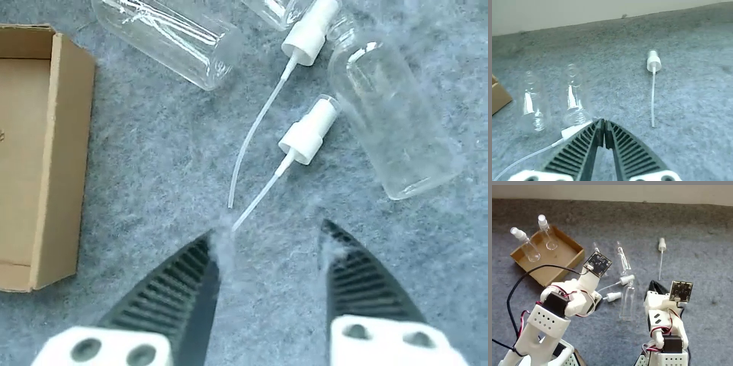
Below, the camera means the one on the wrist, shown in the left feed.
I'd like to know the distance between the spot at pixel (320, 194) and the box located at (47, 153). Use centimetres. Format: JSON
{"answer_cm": 17.1}

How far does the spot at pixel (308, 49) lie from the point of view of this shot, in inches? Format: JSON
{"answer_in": 8.3}

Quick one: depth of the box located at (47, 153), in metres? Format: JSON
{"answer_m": 0.210}

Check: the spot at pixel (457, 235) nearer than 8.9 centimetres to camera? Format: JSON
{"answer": false}

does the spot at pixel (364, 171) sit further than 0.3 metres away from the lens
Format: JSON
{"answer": false}

